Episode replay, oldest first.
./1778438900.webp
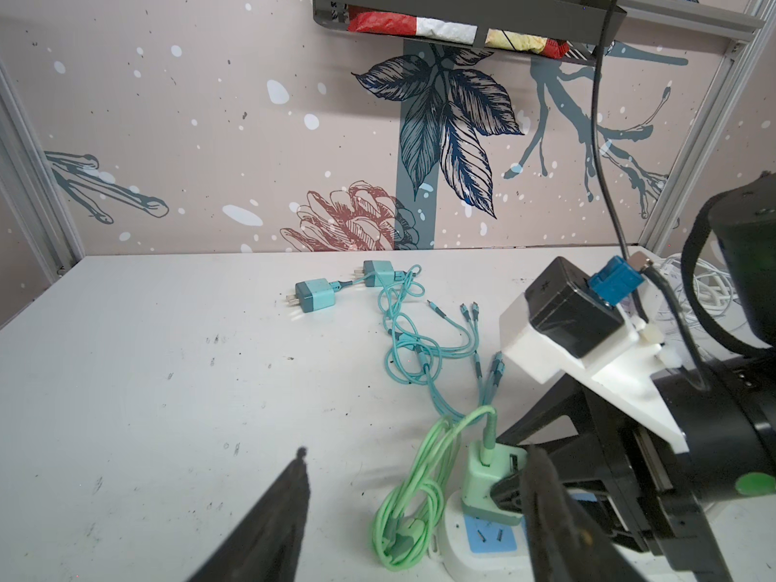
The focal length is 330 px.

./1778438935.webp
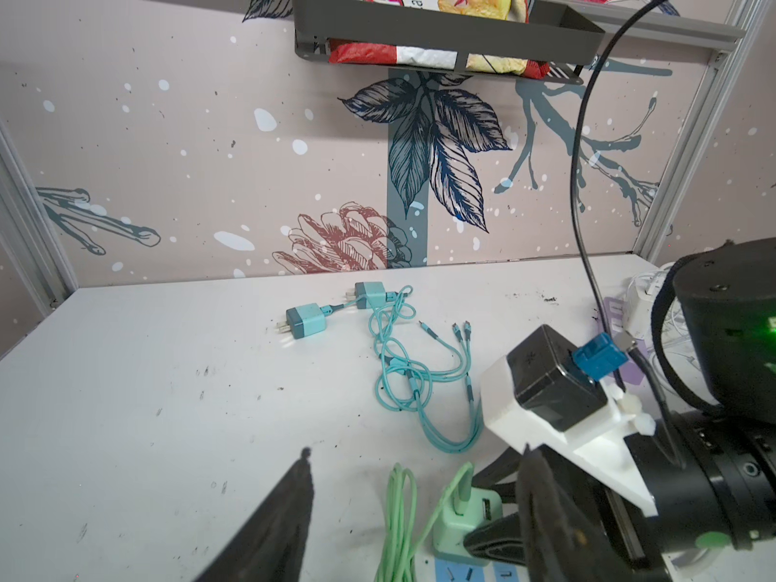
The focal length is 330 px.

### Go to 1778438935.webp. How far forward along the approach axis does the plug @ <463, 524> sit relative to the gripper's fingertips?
around 0.06 m

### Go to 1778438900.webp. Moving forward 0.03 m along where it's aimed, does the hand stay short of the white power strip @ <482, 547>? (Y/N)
Y

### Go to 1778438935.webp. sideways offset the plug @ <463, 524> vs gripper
0.03 m right

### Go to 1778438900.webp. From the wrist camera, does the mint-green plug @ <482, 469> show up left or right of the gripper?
right

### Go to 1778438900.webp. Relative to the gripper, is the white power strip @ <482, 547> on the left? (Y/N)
N

